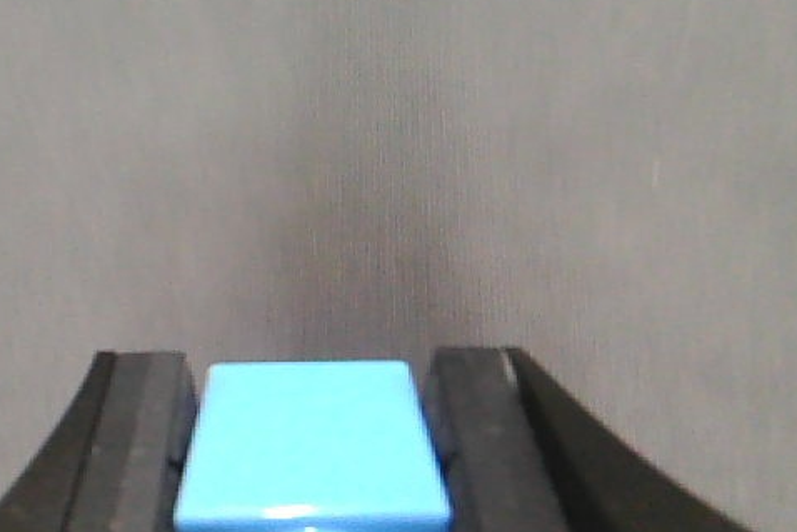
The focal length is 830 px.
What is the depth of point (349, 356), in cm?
31.3
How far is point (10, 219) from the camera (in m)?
0.34
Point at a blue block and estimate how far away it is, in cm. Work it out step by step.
Location: (305, 449)
Edge pixels: (180, 487), (446, 487)
Apparent size = 446 - 180 = 266 px
True size ≈ 2.7 cm
Distance from the camera = focal length * true size / apparent size = 830 * 2.7 / 266 = 8.4 cm
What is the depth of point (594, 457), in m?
0.08
